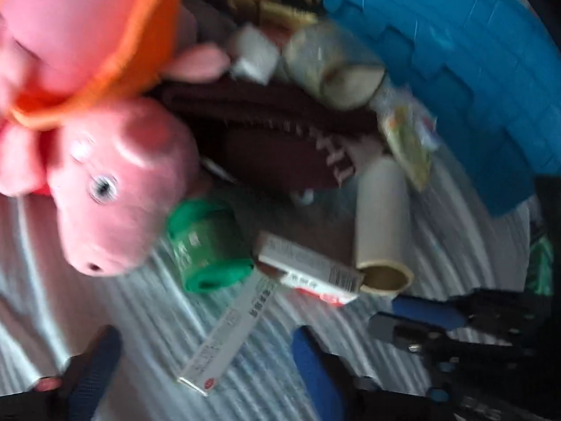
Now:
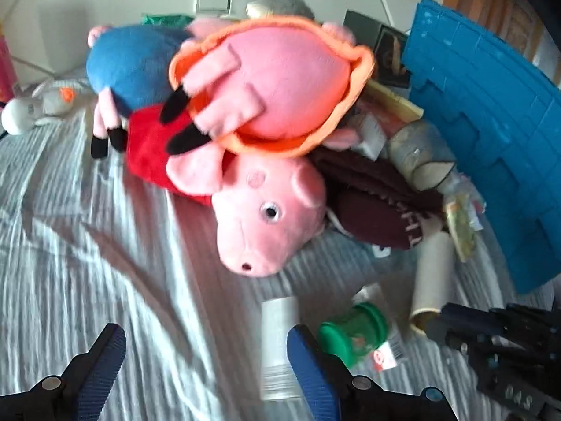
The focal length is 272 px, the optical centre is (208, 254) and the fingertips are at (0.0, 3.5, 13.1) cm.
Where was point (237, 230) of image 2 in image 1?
[70, 223]
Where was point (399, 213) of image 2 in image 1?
[313, 142]
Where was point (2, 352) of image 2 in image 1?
out of view
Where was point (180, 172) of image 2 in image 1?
out of view
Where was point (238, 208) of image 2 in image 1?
[67, 195]
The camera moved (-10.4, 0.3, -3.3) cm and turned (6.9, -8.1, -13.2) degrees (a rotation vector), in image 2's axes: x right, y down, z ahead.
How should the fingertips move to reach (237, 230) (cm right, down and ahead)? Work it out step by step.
Match in image 1: (70, 223)
Lens distortion: too large to triangulate
Depth ~ 18.9 cm
Right of the camera = (x - centre x) * depth / focal length = (237 - 208) * 18.9 / 272 = 2.0 cm
Down from the camera = (y - centre y) * depth / focal length = (230 - 254) * 18.9 / 272 = -1.7 cm
From the fingertips = (right, down, depth) - fingertips = (2.0, -1.7, 18.9) - (0.0, 3.5, 13.1) = (2.0, -5.2, 5.8) cm
Between the fingers? no
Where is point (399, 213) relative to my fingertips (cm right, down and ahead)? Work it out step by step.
Match in image 1: (313, 142)
Lens distortion: too large to triangulate
Depth ~ 19.7 cm
Right of the camera ~ 17.1 cm
Down from the camera ~ -3.7 cm
From the fingertips = (right, down, depth) - fingertips = (17.1, -3.7, 19.7) - (0.0, 3.5, 13.1) = (17.1, -7.2, 6.6) cm
Between the fingers? no
